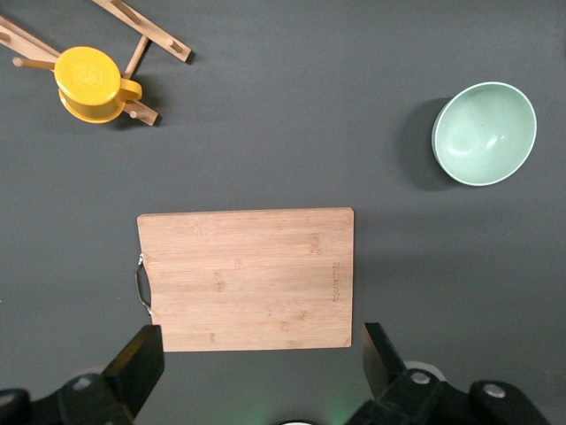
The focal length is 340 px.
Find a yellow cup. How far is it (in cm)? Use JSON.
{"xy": [95, 92], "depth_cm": 39.1}
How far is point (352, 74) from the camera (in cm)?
48.3
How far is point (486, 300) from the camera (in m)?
0.568
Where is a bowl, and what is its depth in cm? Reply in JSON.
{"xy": [484, 132], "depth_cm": 49.2}
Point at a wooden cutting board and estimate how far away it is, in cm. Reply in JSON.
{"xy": [242, 279], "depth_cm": 54.5}
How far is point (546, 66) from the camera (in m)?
0.480
